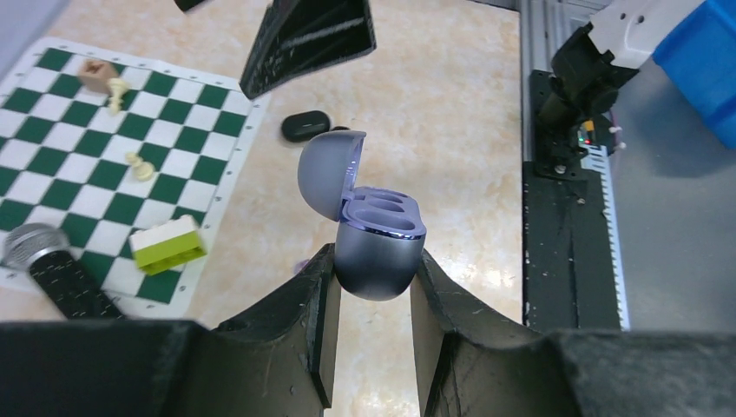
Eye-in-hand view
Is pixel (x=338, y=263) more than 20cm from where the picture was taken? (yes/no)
no
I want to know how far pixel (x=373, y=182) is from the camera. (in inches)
19.4in or so.
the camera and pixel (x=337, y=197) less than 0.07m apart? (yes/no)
no
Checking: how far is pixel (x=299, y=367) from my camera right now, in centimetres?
Estimated at 6.2cm.
